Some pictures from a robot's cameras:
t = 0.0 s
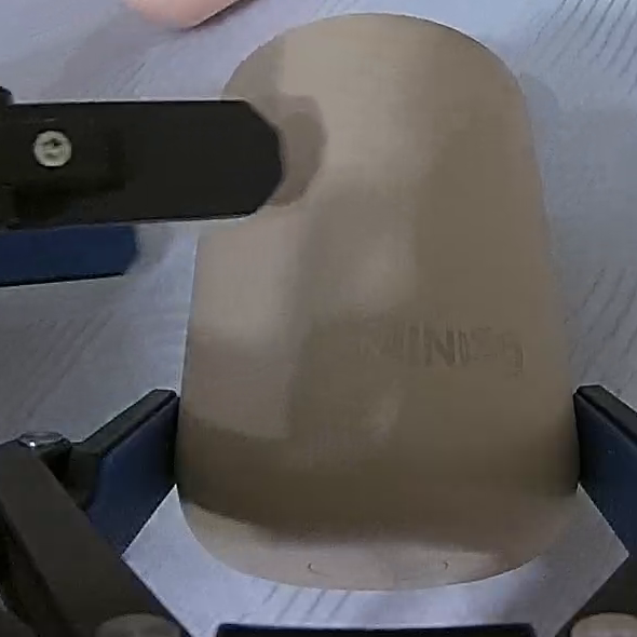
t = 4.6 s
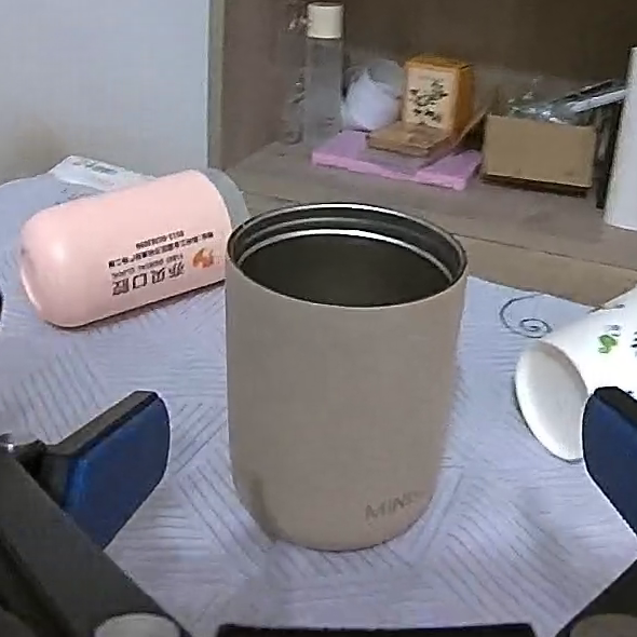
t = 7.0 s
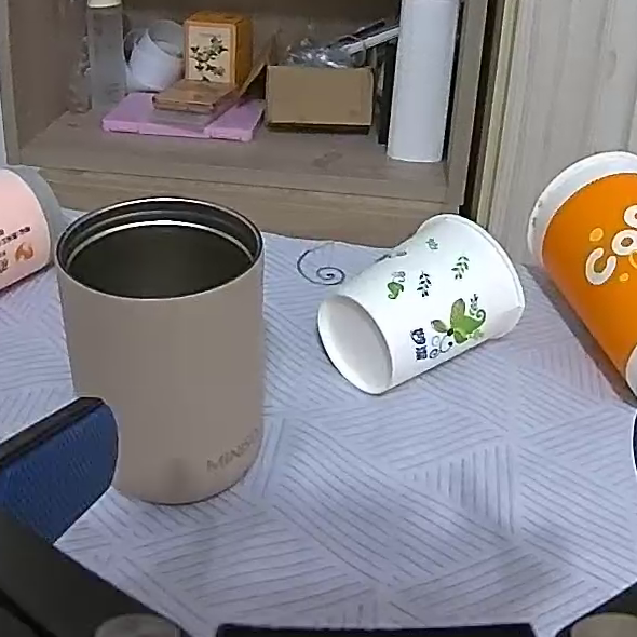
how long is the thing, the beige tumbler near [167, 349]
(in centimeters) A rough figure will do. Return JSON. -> {"estimate_cm": 12}
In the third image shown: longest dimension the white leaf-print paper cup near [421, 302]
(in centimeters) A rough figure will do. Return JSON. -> {"estimate_cm": 10}
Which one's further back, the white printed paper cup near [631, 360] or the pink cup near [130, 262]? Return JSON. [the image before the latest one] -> {"estimate": "pink cup"}
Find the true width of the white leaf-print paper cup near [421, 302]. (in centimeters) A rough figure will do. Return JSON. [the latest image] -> {"estimate_cm": 6}
